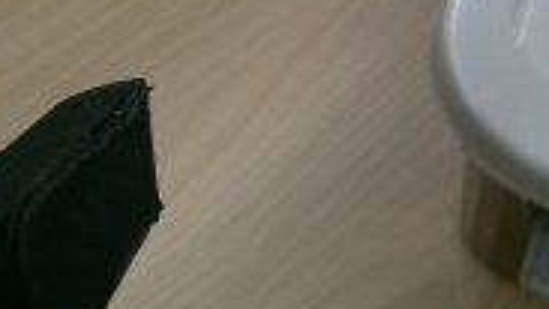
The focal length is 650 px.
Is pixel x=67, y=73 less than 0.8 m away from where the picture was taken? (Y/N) Y
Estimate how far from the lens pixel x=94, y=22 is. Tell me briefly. In this image, the depth of pixel x=94, y=22 is roughly 0.340 m.
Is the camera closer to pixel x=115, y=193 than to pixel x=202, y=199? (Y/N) Y
